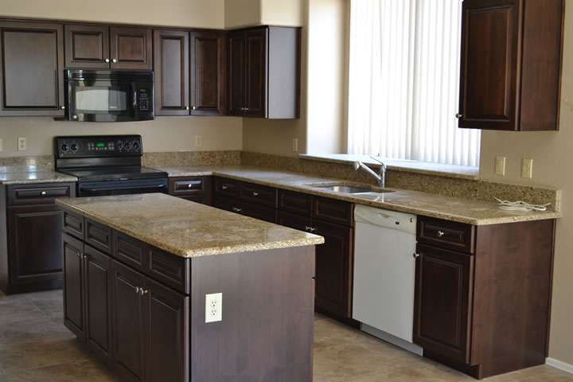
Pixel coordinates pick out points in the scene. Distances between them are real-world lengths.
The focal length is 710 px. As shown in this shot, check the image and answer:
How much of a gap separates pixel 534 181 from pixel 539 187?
55mm

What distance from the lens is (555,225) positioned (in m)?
3.92

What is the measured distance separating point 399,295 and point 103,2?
347cm

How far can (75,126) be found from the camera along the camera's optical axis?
6.11m

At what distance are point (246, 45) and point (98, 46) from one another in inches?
48.7

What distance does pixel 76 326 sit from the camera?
164 inches

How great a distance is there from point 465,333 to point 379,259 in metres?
0.76

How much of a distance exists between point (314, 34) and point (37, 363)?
132 inches

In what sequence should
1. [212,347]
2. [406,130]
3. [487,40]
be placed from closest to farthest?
[212,347], [487,40], [406,130]

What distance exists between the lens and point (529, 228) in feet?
12.6

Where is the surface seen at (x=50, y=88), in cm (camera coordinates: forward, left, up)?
(562, 188, 81)

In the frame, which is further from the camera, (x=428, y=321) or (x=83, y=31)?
(x=83, y=31)

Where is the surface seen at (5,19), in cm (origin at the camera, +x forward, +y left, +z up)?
(540, 215, 131)

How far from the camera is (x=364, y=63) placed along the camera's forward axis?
5734mm

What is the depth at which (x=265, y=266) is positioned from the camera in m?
3.03

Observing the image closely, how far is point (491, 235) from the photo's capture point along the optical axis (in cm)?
371

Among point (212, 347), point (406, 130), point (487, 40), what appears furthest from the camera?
point (406, 130)

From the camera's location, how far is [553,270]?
396 centimetres

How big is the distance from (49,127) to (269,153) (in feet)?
6.38

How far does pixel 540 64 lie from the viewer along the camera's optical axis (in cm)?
378

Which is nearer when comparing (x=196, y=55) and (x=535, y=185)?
(x=535, y=185)

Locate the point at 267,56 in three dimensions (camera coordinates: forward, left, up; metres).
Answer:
(5.84, 0.15, 1.12)
